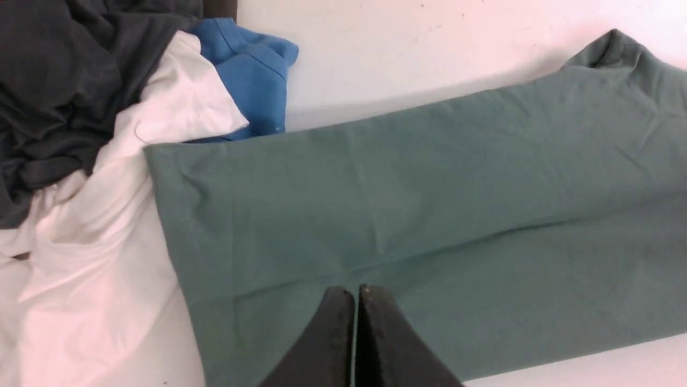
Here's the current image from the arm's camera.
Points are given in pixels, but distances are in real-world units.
The vector from the spot at pixel (305, 273) to the spot at pixel (344, 72) has a length of 17.7 centimetres.
In camera coordinates, the spot at pixel (574, 62) has a depth of 41.6 centimetres.
The z-distance from the camera to the spot at pixel (344, 72) is 42.2 centimetres.
The z-distance from the camera to the spot at pixel (305, 273) is 37.7 centimetres.
